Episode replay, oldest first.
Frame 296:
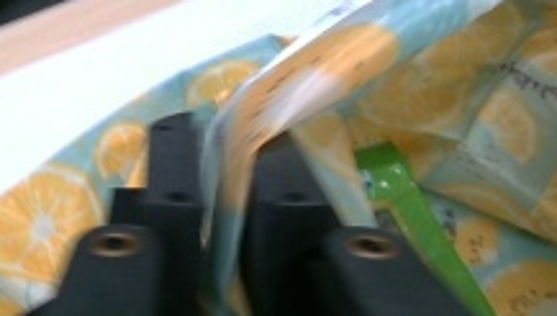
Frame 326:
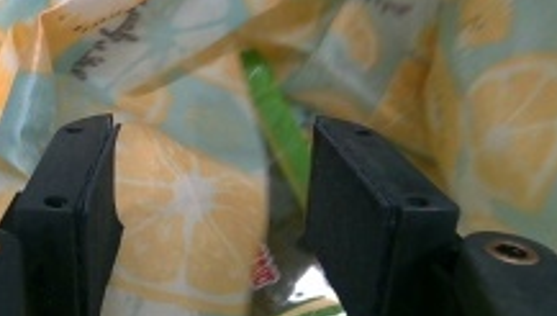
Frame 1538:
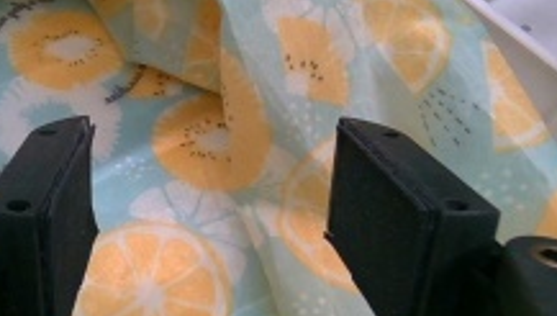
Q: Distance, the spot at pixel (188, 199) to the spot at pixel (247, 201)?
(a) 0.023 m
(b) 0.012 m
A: (a) 0.023 m
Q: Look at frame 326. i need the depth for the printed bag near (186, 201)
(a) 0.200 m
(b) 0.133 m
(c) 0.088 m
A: (a) 0.200 m
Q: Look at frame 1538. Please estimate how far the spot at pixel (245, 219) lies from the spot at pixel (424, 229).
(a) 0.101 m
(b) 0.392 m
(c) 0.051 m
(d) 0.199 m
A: (a) 0.101 m
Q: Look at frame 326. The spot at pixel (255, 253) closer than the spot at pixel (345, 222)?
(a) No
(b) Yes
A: (a) No
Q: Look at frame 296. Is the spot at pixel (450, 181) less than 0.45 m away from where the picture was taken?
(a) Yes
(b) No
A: (a) Yes
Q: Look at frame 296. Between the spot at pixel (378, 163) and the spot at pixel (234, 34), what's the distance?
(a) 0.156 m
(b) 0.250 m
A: (a) 0.156 m
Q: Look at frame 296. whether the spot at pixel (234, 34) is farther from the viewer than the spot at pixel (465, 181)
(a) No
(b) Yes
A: (b) Yes
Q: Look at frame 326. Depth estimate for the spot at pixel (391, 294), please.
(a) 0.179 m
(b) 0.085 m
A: (b) 0.085 m
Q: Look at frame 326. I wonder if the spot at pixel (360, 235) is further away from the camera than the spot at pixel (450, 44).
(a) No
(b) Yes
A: (a) No
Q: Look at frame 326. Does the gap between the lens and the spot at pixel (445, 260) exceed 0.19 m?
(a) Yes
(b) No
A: (b) No
